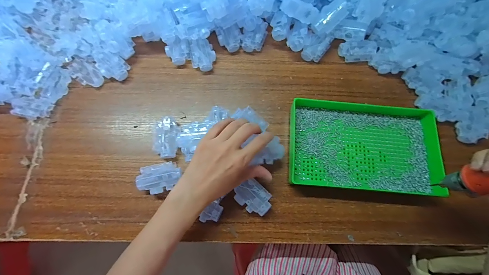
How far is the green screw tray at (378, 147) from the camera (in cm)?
38.6
